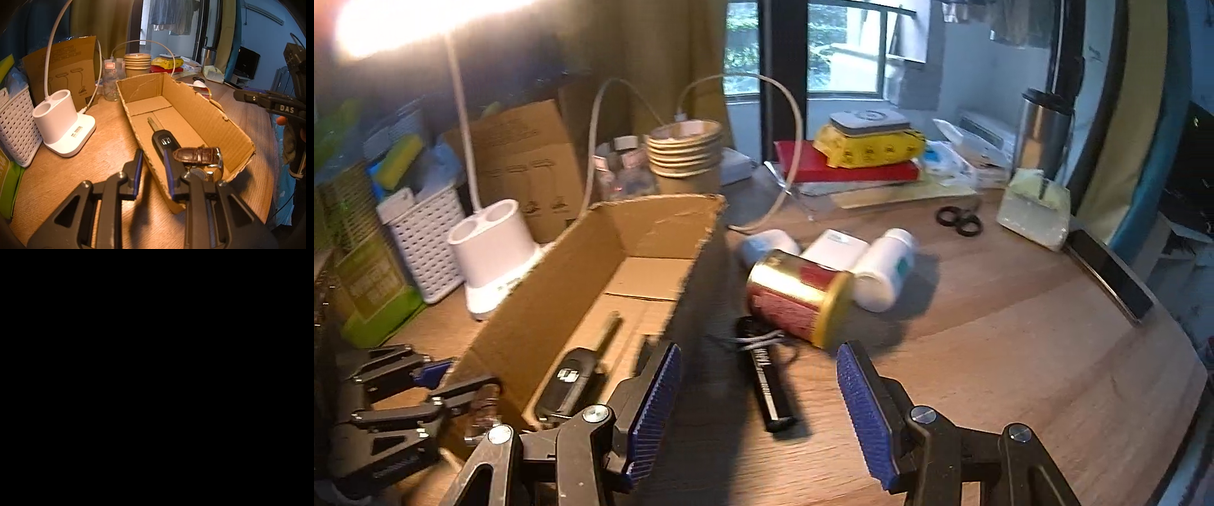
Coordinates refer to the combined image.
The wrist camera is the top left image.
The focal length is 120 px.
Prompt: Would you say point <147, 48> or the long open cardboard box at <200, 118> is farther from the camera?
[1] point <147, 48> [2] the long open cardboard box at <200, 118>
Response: [1] point <147, 48>

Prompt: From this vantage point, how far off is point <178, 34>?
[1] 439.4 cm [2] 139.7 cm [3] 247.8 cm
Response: [2] 139.7 cm

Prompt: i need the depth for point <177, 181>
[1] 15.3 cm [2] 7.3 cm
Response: [2] 7.3 cm

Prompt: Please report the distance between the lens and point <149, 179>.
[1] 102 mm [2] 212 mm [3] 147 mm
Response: [3] 147 mm

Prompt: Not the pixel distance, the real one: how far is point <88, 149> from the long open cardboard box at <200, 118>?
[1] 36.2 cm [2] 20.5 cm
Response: [2] 20.5 cm

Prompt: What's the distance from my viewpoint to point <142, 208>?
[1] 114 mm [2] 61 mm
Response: [1] 114 mm

